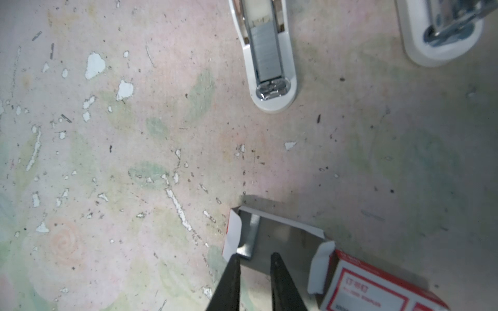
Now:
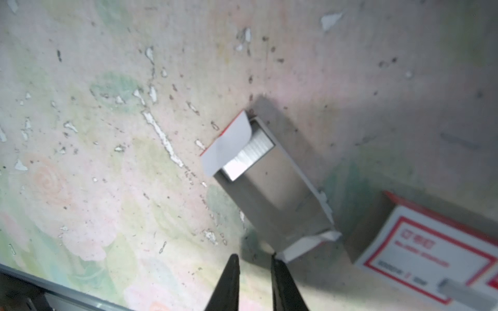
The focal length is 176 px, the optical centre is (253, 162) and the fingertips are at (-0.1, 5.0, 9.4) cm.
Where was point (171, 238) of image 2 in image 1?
[171, 296]
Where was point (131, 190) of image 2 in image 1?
[143, 250]
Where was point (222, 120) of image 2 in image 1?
[224, 197]
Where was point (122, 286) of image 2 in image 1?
out of view
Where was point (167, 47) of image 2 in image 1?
[191, 150]
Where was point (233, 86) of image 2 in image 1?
[232, 176]
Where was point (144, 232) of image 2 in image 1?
[147, 290]
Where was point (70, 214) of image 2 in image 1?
[77, 275]
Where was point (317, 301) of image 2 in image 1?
out of view
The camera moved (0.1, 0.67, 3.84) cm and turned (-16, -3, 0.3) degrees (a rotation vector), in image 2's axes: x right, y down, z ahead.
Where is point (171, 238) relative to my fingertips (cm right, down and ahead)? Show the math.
In image 1: (171, 296)
Lens distortion: small
With the camera's turn undone = (171, 296) rotated by (16, 3, -0.3) degrees = (193, 229)
Parallax in x = 193 − 171 = 22 px
Pixels from centre = 193 − 253 = -60 px
Depth = (focal length × move right − pixels from centre × move ahead) / parallax = (176 × 0.1 − (-60) × 3.84) / 22 = (17.6 − (-230.4)) / 22 = 248 / 22 = 11.3 cm
Right of the camera ≈ -5.3 cm
Down from the camera ≈ 4.5 cm
Offset = (right, down, depth) − fingertips = (-5.3, 4.5, 11.3) − (-0.1, 5.0, 9.4) = (-5.2, -0.5, 1.9) cm
Between the fingers? no
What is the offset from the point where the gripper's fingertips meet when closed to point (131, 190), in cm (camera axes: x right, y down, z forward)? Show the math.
In image 1: (143, 250)
Lens distortion: small
With the camera's turn undone = (143, 250) rotated by (16, 3, -0.3) degrees = (165, 194)
Parallax in x = 165 − 131 = 34 px
Pixels from centre = 165 − 253 = -88 px
Depth = (focal length × move right − pixels from centre × move ahead) / parallax = (176 × 0.1 − (-88) × 3.84) / 34 = (17.6 − (-337.92)) / 34 = 355.52 / 34 = 10.5 cm
Right of the camera ≈ -7.3 cm
Down from the camera ≈ 1.5 cm
Offset = (right, down, depth) − fingertips = (-7.3, 1.5, 10.5) − (-0.1, 5.0, 9.4) = (-7.2, -3.5, 1.1) cm
Between the fingers? no
